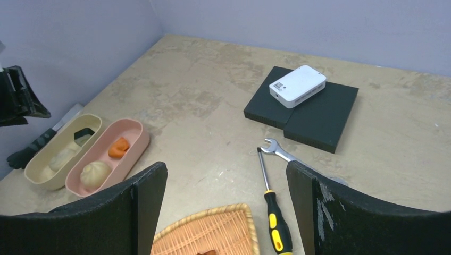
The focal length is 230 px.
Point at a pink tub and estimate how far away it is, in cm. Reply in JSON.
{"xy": [126, 127], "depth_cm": 55.5}
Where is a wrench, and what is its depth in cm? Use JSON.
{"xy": [274, 149], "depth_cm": 45.0}
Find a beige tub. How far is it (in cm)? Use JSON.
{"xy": [38, 175], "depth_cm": 50.8}
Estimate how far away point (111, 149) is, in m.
0.51
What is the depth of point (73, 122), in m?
0.57
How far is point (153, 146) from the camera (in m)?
0.53
